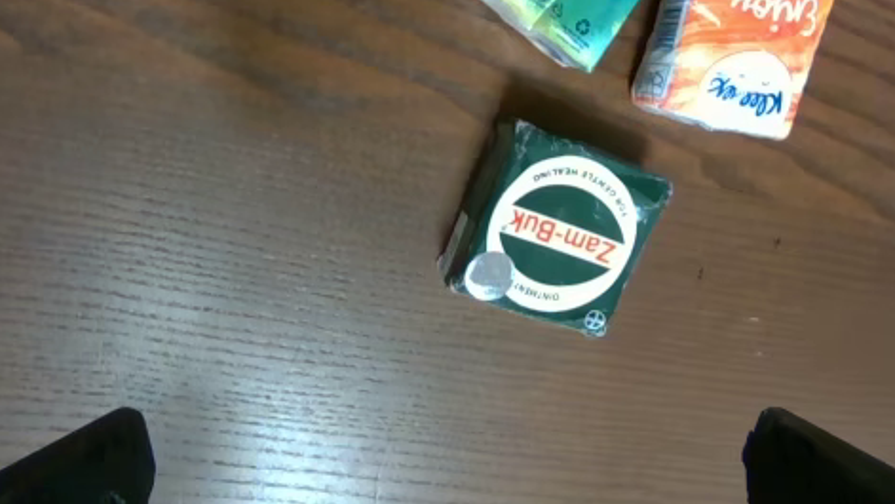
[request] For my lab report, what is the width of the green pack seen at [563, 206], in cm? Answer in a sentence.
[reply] To grasp the green pack seen at [563, 206], the gripper must open about 6.4 cm.
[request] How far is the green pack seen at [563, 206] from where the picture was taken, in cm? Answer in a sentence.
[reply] In camera coordinates, the green pack seen at [563, 206] has a depth of 20.6 cm.
